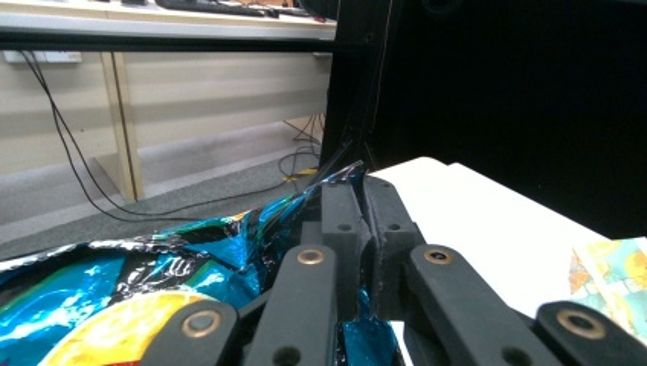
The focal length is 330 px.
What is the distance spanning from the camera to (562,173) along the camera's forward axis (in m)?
1.225

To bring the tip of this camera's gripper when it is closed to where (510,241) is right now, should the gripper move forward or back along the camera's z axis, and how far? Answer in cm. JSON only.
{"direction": "forward", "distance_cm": 33.0}

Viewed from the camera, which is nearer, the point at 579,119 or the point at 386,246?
the point at 386,246

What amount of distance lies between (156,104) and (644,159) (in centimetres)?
174.0

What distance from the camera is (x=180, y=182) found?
1591mm

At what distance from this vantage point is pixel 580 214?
121.9cm

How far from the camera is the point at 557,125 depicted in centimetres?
119.5

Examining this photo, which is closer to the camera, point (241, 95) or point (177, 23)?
point (177, 23)

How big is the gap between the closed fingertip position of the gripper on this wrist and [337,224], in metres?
0.029

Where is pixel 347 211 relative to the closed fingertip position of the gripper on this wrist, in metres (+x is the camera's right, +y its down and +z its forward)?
(-0.003, 0.000, -0.022)

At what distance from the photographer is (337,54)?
51.37 inches

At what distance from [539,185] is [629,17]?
1.941 feet

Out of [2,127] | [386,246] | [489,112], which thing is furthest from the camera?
[489,112]

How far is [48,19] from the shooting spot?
0.910 metres

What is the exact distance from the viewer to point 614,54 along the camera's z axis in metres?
1.038

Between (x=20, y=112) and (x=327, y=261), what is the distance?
54.22 inches

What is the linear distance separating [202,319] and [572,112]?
144.1cm

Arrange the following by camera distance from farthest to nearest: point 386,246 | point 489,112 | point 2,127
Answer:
point 489,112, point 2,127, point 386,246

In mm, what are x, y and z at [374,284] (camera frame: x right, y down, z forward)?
(13, 26, 84)

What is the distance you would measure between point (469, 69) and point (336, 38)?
0.565m

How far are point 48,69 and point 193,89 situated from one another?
48.5 centimetres

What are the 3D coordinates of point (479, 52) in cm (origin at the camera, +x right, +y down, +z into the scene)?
(62.3, -52.2, 131.5)

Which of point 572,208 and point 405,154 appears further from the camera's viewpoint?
point 405,154

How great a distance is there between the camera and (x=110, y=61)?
1.134m

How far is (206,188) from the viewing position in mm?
1592

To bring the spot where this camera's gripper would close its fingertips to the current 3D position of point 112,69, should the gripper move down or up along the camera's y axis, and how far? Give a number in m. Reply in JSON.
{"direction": "up", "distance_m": 0.406}

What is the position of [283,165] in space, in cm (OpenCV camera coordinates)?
(-23.1, -10.1, 188.3)
